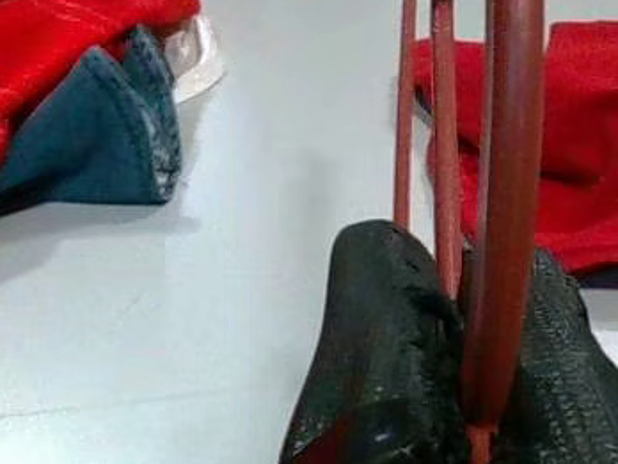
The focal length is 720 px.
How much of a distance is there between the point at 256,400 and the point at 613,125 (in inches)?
8.61

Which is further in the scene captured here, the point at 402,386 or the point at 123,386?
the point at 123,386

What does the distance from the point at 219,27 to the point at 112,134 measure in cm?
28.0

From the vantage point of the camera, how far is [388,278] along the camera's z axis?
0.07 metres

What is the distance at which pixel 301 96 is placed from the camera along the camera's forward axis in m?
0.49

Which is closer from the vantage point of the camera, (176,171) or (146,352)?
(146,352)

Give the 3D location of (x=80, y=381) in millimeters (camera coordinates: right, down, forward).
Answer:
(-82, 53, 273)

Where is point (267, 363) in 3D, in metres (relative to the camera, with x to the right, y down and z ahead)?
(-0.015, 0.049, 0.277)

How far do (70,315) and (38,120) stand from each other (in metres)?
0.11

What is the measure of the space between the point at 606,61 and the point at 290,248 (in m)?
0.21

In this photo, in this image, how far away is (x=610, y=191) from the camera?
0.34 m

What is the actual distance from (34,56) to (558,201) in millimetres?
277

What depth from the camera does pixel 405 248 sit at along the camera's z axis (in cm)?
8.4

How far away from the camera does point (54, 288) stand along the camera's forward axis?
12.51 inches

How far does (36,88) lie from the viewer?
1.193 feet

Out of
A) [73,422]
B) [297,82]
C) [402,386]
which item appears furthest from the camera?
[297,82]

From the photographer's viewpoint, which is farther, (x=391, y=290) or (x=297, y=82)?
(x=297, y=82)

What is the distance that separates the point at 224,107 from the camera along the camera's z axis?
18.72 inches

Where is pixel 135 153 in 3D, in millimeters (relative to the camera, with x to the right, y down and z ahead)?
(-85, -39, 365)

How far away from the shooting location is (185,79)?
0.49 metres

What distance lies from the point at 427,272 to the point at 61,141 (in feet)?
1.02

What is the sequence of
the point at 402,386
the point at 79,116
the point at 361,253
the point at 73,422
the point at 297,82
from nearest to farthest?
the point at 402,386, the point at 361,253, the point at 73,422, the point at 79,116, the point at 297,82

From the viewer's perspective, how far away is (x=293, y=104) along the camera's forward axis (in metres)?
0.48
